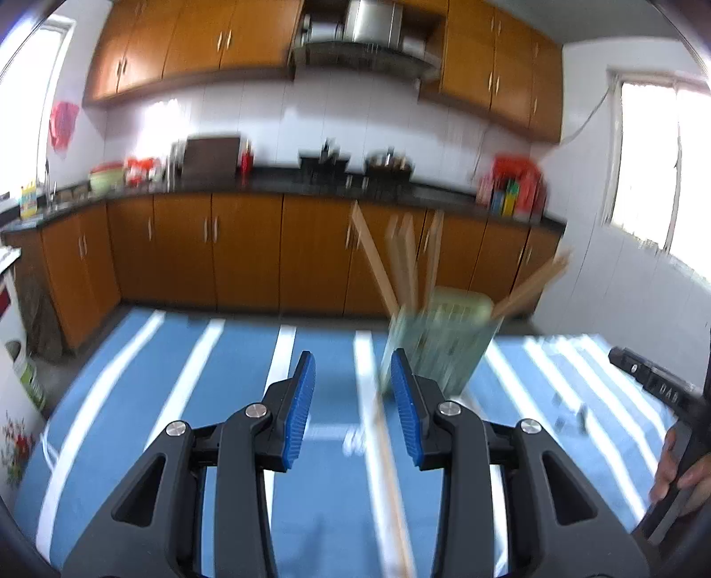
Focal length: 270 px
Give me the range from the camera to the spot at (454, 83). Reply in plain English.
That's 1.2 metres.
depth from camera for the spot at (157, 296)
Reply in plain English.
The camera is 1.4 metres from the spot at (157, 296).
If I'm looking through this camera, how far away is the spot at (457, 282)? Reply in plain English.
Close to 1.6 metres.
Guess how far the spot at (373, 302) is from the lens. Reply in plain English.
Roughly 1.6 metres.
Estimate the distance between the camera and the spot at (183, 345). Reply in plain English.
It's roughly 0.4 metres from the lens.
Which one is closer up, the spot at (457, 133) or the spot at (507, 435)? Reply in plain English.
That would be the spot at (507, 435).
